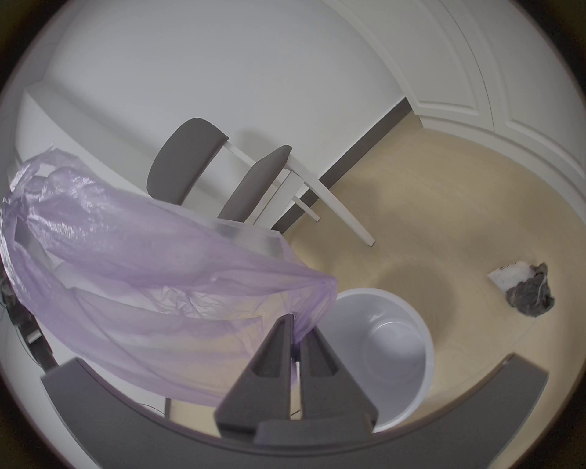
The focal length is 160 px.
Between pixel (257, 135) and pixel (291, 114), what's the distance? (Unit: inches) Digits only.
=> 7.6
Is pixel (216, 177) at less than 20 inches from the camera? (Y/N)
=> N
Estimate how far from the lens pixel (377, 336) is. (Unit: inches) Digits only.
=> 14.0
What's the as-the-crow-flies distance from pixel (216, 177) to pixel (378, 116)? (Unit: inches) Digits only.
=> 37.6
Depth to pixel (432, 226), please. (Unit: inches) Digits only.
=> 14.9
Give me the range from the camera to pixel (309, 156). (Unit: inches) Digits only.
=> 31.2
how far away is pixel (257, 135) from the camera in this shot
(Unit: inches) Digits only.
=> 27.3
